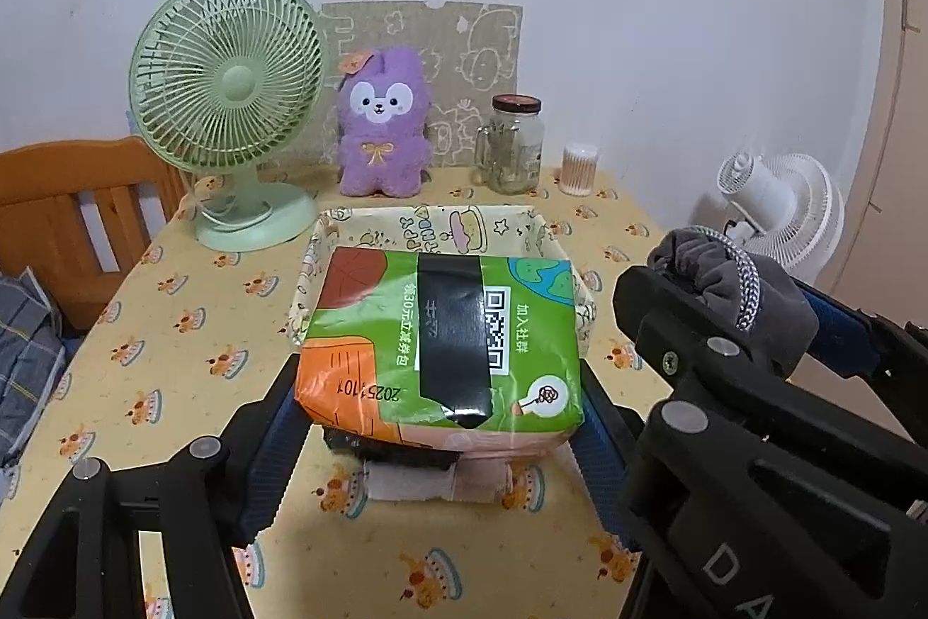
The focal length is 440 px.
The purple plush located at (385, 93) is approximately 124 mm in width.
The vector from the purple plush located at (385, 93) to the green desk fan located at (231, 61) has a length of 270 mm.
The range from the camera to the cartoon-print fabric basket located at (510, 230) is 398 mm.
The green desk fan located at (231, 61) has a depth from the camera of 356 mm.
